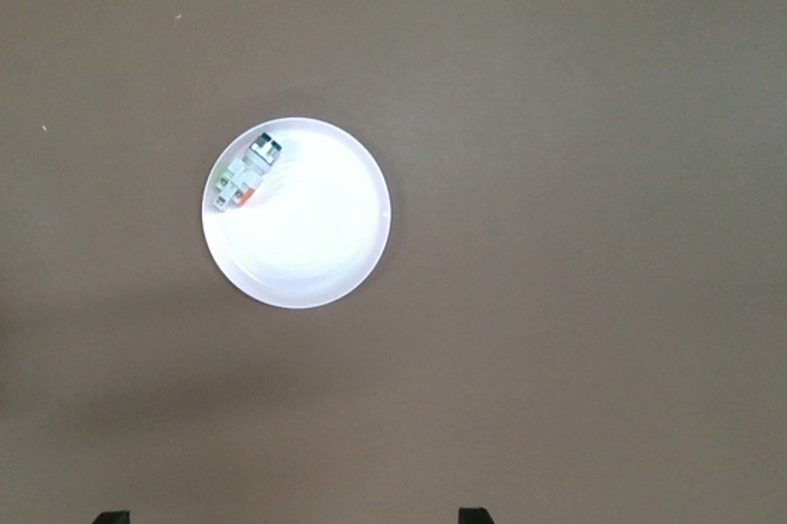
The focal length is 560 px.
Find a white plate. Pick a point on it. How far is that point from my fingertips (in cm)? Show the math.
Where the fingertips would meet: at (294, 520), depth ≈ 16.4 cm
White plate: at (307, 238), depth ≈ 56.0 cm
Forward = object depth - fingertip depth = 56.0 - 16.4 = 39.6 cm
Right of the fingertips ≈ -1.3 cm
Down from the fingertips ≈ -14.1 cm
Straight-line distance = √(forward² + right² + down²) = √(39.6² + (-1.3)² + (-14.1)²) = 42.1 cm
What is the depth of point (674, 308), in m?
0.596
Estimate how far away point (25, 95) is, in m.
0.525
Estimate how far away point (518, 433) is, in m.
0.618
